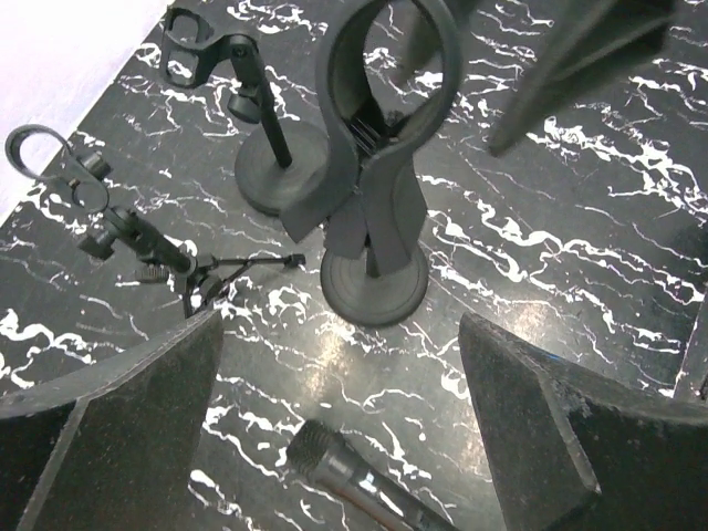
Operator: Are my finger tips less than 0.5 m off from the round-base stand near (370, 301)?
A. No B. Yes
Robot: B.
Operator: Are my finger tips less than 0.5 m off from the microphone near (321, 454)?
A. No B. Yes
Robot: B.
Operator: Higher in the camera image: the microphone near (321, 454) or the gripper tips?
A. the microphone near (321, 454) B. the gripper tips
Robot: B.
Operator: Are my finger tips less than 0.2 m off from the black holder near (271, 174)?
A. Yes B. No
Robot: B.
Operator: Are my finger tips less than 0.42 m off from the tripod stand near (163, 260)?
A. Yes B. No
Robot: A.
